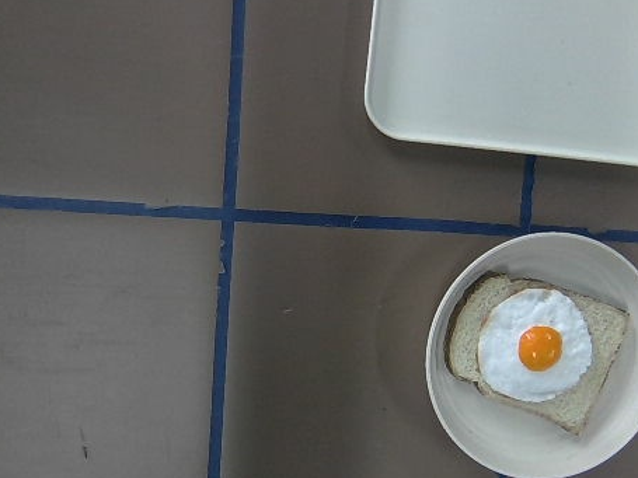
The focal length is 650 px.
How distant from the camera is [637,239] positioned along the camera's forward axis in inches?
21.93

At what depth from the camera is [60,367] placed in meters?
0.494

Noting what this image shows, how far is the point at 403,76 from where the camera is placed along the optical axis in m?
0.521

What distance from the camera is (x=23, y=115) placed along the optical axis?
483 millimetres

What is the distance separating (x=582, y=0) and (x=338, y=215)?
10.20 inches

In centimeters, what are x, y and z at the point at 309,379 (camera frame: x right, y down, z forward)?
(-0.8, 11.4, 52.2)

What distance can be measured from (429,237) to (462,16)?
17.5cm

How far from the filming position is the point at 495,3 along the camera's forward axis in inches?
20.83

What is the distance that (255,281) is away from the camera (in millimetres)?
513

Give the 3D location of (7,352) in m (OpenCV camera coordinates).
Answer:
(-0.242, 0.088, 0.488)

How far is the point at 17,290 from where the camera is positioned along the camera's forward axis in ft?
1.600

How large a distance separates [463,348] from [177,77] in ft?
1.007

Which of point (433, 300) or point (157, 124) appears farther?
point (433, 300)

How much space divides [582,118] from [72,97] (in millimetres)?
404

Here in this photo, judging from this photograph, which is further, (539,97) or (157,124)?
(539,97)

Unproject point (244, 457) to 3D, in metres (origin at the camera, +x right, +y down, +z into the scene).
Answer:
(-0.060, 0.178, 0.518)

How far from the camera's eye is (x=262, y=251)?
0.513 meters

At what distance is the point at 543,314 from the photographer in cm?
52.0

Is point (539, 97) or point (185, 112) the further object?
point (539, 97)

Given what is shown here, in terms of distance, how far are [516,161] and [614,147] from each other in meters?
0.083

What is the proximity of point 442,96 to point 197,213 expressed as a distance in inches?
8.46
